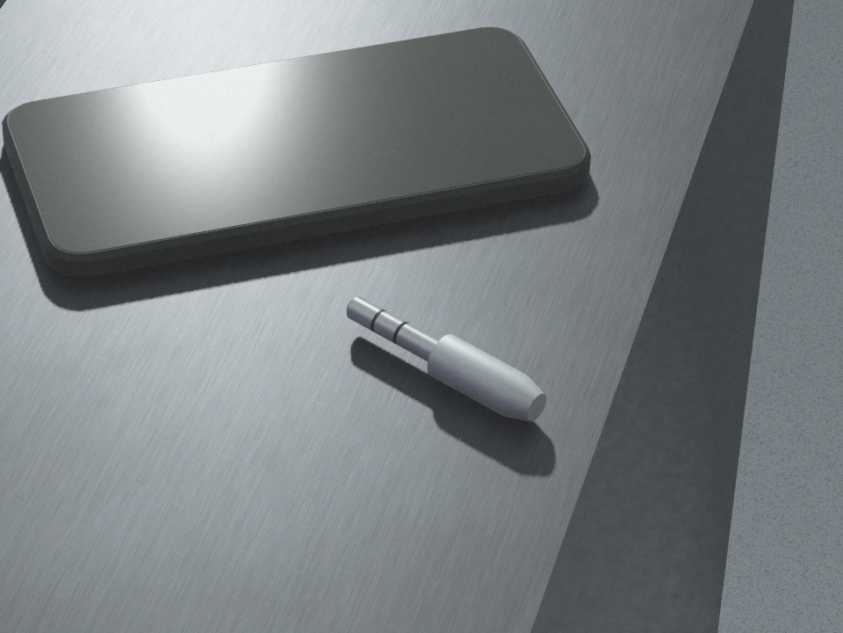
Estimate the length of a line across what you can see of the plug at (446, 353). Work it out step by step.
Physical span: about 1.2 cm
Opposite edges: (434, 377), (456, 336)
Span in the image = sqrt((456 - 434)^2 + (377 - 336)^2) = 47 px
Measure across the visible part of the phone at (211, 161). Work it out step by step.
Physical span: about 15.3 cm
Opposite edges: (22, 196), (558, 99)
Span in the image = sqrt((558 - 22)^2 + (196 - 99)^2) = 545 px
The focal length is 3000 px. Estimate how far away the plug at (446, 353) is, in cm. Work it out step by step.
Depth = focal length * physical span / span in the image = 3000 * 1.2 / 47 = 76.6 cm
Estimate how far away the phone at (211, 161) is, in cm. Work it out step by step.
Depth = focal length * physical span / span in the image = 3000 * 15.3 / 545 = 84.2 cm
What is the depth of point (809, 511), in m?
2.743
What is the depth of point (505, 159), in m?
0.822
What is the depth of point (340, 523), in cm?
72.1
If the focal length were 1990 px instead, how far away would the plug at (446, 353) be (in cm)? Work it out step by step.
Depth = focal length * physical span / span in the image = 1990 * 1.2 / 47 = 50.8 cm
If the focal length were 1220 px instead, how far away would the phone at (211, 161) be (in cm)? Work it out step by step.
Depth = focal length * physical span / span in the image = 1220 * 15.3 / 545 = 34.2 cm
